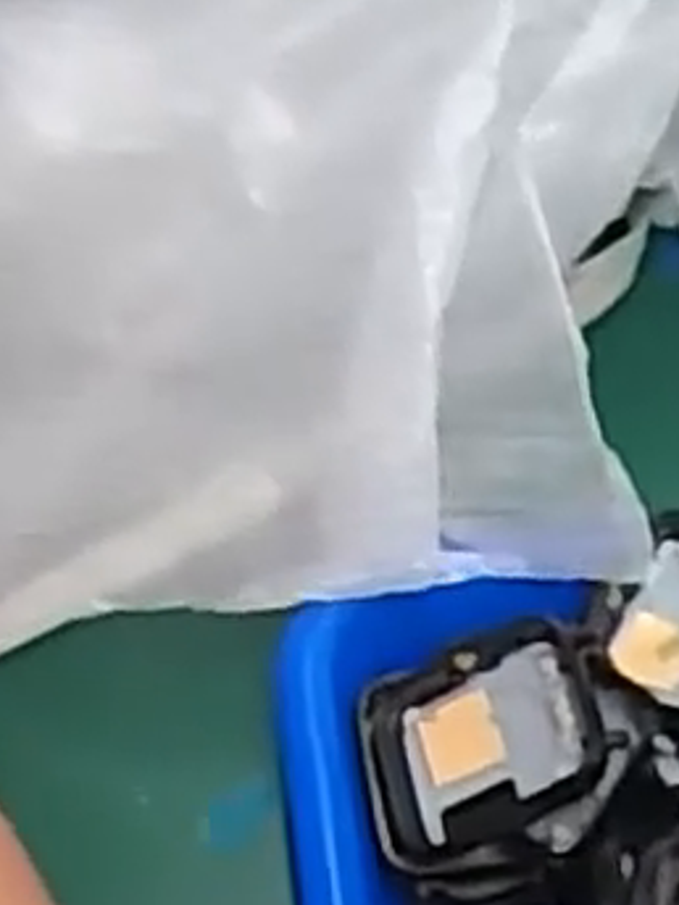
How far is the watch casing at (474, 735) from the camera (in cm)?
34.5
